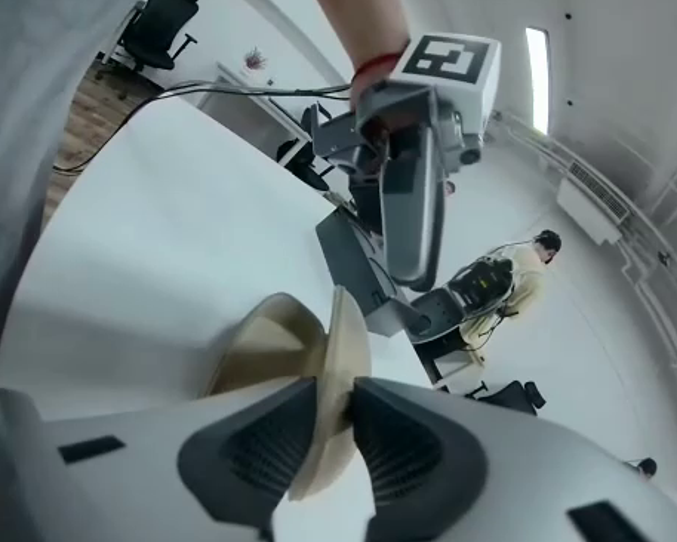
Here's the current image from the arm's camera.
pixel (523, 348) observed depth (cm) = 226
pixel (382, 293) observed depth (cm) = 32
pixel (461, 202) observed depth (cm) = 331
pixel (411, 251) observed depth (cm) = 12
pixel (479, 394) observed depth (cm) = 230
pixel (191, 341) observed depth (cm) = 14
